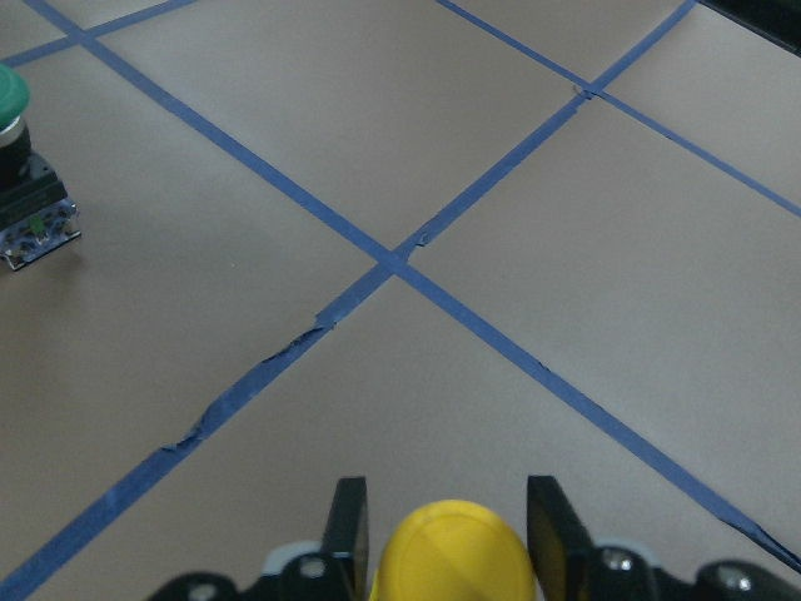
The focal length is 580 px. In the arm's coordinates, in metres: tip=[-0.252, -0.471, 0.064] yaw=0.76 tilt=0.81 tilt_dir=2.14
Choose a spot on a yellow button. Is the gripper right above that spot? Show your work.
Yellow button: at (452, 551)
Where the gripper would land: (445, 510)
Gap right in the picture: about -0.001 m
Gap up in the picture: about -0.014 m
Picture right, in the arm's axes = (cos(yaw), sin(yaw)) = (cos(0.76), sin(0.76)) = (0.725, 0.689)
Picture up, in the arm's axes = (-sin(yaw), cos(yaw)) = (-0.689, 0.725)
Move = gap right * picture right + gap up * picture up = -0.001 * (0.725, 0.689) + (-0.014) * (-0.689, 0.725) = (0.009, -0.011) m
New position = tip + move = (-0.252, -0.471) + (0.009, -0.011) = (-0.243, -0.482) m
Distance to move = sqrt(0.009^2 + (-0.011)^2) = 0.014 m
Lined up (within 0.02 m)? 0.014 < 0.02, so yes
